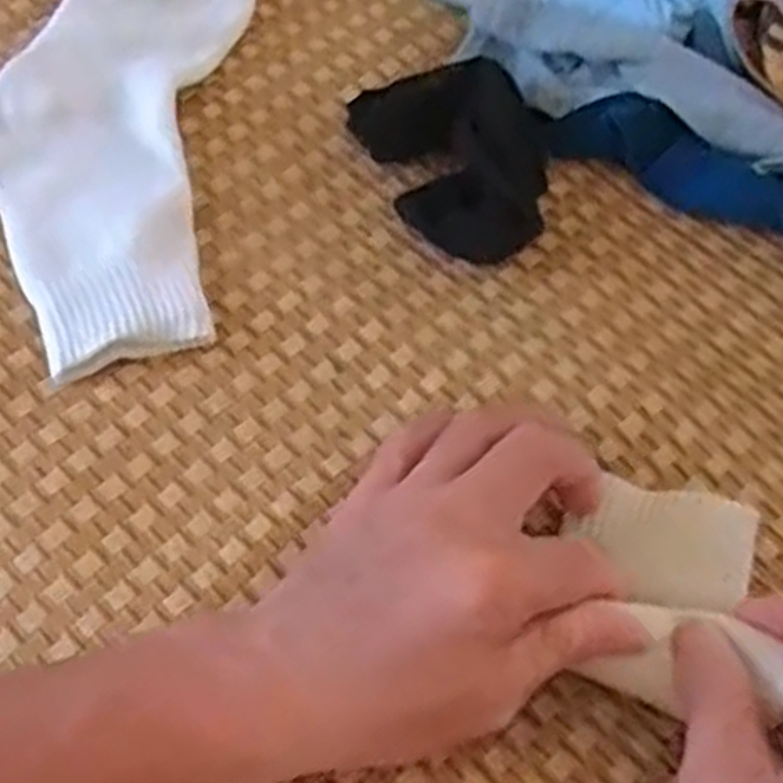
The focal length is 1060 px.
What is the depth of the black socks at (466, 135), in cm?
49.6
